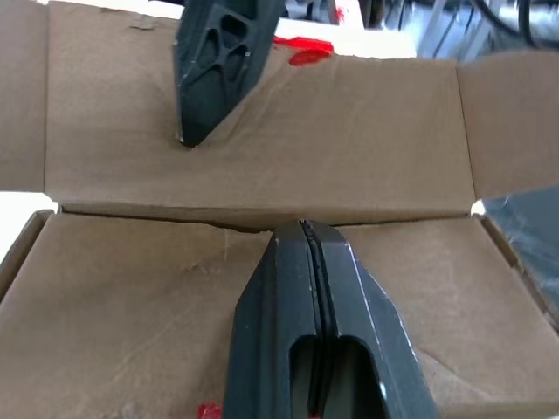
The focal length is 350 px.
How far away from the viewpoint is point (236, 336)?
0.208 ft

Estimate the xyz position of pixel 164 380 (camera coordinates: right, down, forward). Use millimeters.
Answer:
(-25, 38, 77)

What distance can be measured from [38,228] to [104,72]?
54 mm

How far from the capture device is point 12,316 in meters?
0.084

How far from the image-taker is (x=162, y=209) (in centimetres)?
10.6

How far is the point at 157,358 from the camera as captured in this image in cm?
8.0

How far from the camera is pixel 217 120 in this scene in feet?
0.363

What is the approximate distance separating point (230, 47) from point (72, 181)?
6.2 centimetres

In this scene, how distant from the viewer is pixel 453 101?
129mm

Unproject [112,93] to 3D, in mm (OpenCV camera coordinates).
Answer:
(-54, -38, 112)

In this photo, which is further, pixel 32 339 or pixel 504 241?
pixel 504 241

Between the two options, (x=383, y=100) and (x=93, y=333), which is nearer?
(x=93, y=333)

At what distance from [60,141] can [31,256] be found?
36 millimetres

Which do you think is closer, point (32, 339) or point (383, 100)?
point (32, 339)

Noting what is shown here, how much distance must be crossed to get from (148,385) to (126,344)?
1.2 centimetres

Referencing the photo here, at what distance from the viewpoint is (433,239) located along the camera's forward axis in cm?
11.5

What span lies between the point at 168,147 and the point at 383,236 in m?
0.077

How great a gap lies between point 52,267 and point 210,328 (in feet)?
0.158

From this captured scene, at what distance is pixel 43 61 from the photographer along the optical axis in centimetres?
10.9

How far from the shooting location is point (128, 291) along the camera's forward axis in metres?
0.091

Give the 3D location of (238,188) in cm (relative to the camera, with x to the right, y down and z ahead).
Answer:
(-1.3, -0.7, 11.1)
